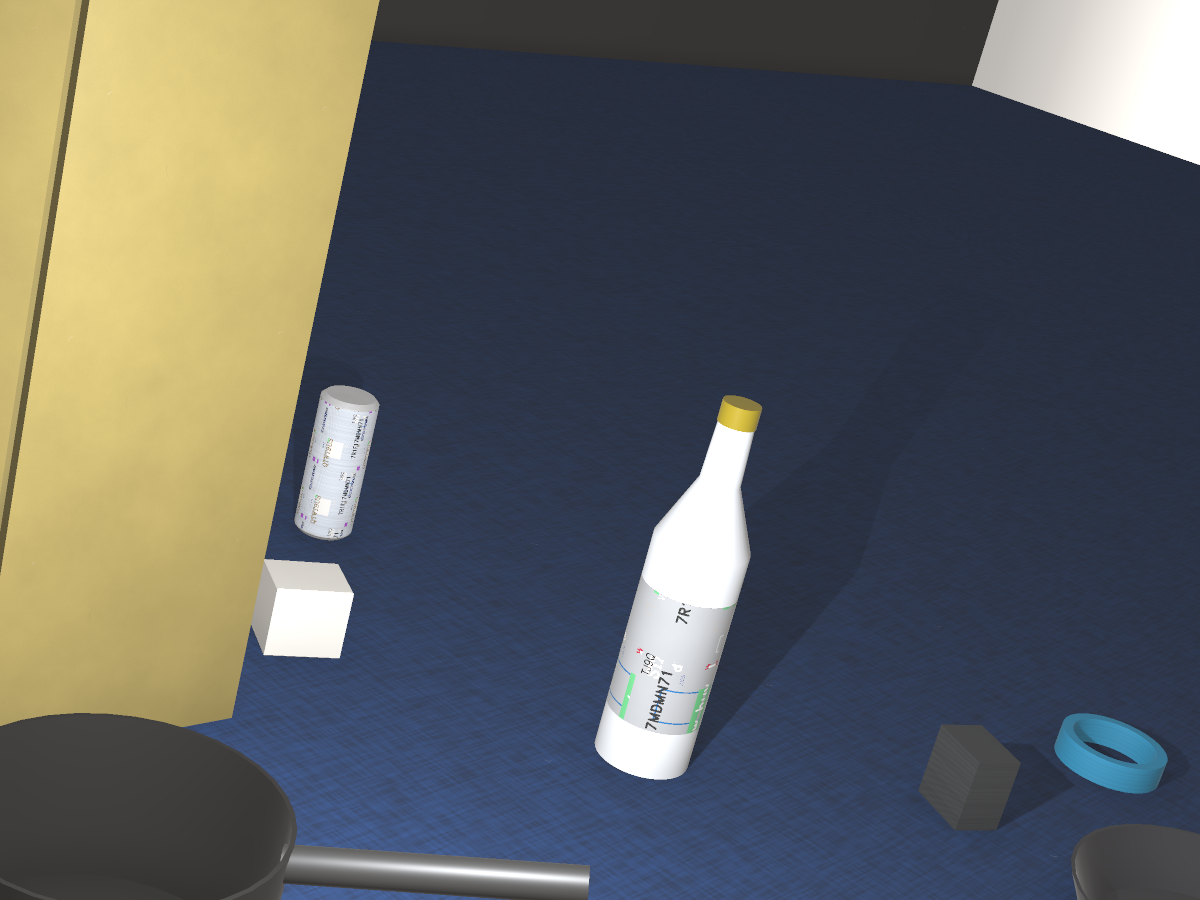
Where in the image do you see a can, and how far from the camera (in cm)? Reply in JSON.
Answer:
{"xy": [336, 462], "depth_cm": 172.1}

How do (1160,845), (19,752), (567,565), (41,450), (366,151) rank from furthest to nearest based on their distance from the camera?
1. (366,151)
2. (567,565)
3. (1160,845)
4. (41,450)
5. (19,752)

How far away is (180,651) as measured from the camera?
53.53 inches

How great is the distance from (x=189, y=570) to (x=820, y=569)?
0.828m

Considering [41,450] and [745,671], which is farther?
[745,671]

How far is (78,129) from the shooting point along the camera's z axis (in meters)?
1.137

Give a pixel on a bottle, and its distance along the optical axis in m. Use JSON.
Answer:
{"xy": [682, 611], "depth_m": 1.441}

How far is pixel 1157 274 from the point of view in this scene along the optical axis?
3.987 meters

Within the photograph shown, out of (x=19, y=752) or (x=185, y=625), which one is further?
(x=185, y=625)

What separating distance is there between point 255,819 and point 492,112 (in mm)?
2838

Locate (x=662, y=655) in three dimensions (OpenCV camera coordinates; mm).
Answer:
(47, 155, 1454)

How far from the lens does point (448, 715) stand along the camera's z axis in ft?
4.935

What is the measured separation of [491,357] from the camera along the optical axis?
7.781 ft

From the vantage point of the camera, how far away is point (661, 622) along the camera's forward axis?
144.8 cm

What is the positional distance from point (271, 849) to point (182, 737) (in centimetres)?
9.2

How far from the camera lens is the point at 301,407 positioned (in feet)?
6.727

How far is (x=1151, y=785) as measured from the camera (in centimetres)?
168.4

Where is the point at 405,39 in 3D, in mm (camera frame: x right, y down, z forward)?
(-438, -925, 4345)

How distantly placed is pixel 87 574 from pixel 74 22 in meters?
0.371
